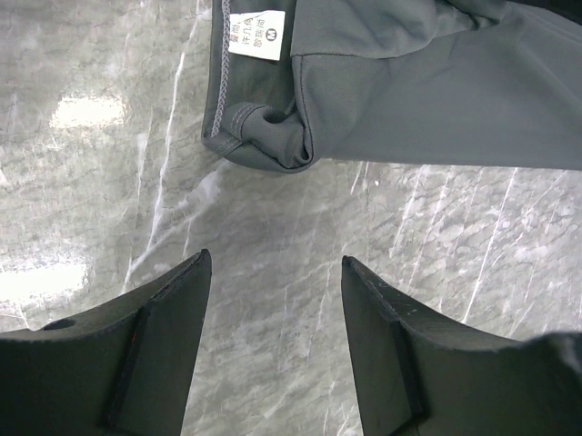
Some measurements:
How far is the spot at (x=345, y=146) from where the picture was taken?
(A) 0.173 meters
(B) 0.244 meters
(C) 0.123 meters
B
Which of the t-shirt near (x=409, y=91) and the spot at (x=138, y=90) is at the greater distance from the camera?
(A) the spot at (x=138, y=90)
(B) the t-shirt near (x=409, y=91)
B
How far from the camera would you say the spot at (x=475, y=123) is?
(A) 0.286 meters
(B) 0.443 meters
A
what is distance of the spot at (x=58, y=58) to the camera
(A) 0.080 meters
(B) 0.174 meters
B
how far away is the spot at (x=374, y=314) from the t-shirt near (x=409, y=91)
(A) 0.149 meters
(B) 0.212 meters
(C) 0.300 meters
B
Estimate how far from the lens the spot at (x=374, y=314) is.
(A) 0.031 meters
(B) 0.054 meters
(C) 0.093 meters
C
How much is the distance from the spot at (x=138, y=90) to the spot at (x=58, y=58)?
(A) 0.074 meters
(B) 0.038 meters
B
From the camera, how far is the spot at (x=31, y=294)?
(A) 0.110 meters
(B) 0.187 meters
B
